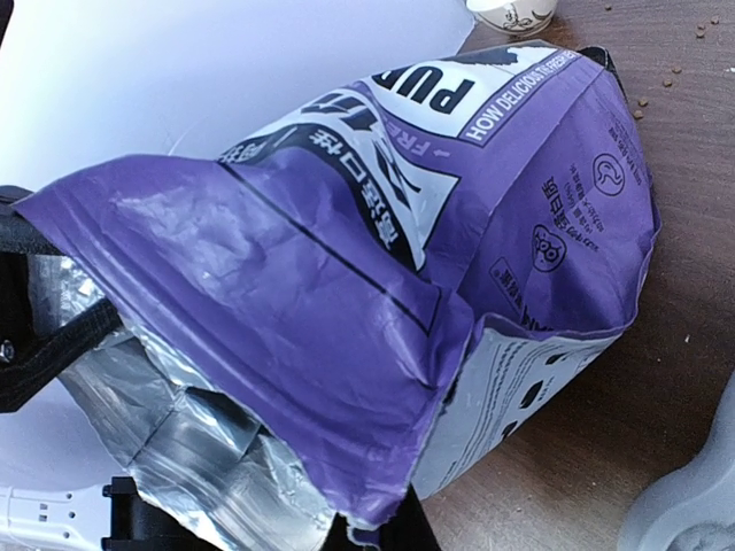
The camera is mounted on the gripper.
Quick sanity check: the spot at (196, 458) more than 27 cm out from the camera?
No

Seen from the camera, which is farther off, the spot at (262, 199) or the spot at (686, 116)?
The spot at (686, 116)

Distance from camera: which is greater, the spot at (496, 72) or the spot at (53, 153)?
The spot at (53, 153)

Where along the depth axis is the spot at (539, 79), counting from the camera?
About 15.0 cm

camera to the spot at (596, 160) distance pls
About 15.6 cm

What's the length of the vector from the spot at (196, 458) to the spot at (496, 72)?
About 20.1 cm

